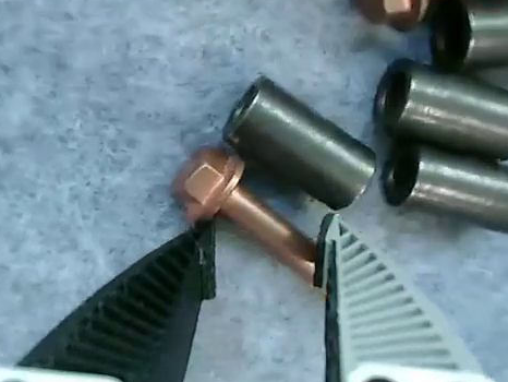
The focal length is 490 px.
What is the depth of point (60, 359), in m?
0.081
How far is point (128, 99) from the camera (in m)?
0.110
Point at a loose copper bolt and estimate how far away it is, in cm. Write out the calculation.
Position in the image: (241, 207)
Edges: (179, 172), (304, 234)
Apparent size = sqrt((304 - 179)^2 + (234 - 172)^2) = 140 px
Real size: about 3.5 cm
Distance from the camera = focal length * real size / apparent size = 490 * 3.5 / 140 = 12.2 cm
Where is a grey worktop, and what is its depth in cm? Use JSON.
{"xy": [21, 64], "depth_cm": 10.5}
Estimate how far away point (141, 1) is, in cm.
10.5
